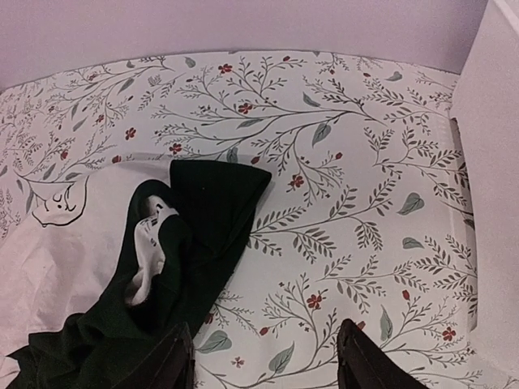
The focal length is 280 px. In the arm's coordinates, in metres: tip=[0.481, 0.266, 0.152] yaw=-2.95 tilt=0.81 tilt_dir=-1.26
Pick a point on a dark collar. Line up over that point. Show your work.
Dark collar: at (203, 235)
Going straight down, the gripper lands at: (285, 312)
Gap right in the image ≈ -0.071 m
Gap up in the image ≈ 0.071 m
Image right, in the arm's axes = (cos(yaw), sin(yaw)) = (cos(-2.95), sin(-2.95)) = (-0.982, -0.190)
Image up, in the arm's axes = (-sin(yaw), cos(yaw)) = (0.190, -0.982)
Move = gap right × image right + gap up × image up = -0.071 × (-0.982, -0.190) + 0.071 × (0.190, -0.982) = (0.083, -0.056) m
New position = tip + move = (0.481, 0.266) + (0.083, -0.056) = (0.564, 0.210) m
Distance to move = √(0.083² + (-0.056)²) = 0.100 m
Lined up before the move (within 0.02 m)? 0.100 ≥ 0.02, so no
